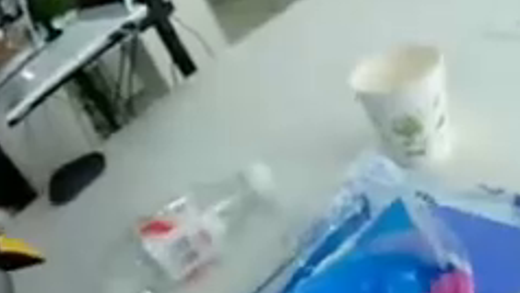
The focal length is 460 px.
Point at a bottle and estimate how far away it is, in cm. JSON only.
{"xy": [175, 243], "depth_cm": 34.7}
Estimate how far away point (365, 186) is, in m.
0.32
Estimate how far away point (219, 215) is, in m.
0.38
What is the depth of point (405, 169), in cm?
36.8
